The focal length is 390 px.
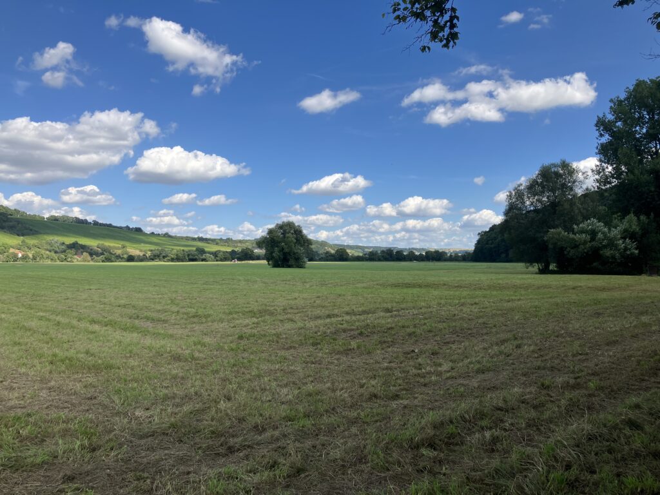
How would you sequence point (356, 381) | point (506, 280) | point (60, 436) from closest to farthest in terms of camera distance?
point (60, 436)
point (356, 381)
point (506, 280)

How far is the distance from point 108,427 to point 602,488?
6282 millimetres

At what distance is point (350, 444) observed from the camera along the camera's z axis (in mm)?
4977

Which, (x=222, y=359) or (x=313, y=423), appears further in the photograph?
(x=222, y=359)

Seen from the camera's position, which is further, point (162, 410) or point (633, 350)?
point (633, 350)

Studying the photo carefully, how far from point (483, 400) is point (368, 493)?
3.15m

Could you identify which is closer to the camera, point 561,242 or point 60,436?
point 60,436

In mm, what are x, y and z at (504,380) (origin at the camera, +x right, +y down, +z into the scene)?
(3376, 2568, 7523)

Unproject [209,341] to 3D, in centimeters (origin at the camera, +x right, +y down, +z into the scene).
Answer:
(-377, 296, 1222)

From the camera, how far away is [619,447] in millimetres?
4359

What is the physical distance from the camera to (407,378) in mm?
8102

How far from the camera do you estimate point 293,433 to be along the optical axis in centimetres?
547

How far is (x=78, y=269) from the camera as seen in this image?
77.8 meters

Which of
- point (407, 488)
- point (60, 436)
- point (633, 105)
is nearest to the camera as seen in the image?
point (407, 488)

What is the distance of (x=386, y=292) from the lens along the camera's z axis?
26719 mm

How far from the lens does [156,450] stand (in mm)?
5105

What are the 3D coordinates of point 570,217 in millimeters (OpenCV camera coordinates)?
(31293, -3896, 50688)

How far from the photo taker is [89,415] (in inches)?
249

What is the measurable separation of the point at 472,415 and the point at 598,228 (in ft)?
156

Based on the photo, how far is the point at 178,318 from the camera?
16969 mm

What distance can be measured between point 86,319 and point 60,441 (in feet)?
43.2

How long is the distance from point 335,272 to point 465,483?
58.9 m

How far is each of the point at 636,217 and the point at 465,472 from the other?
159ft
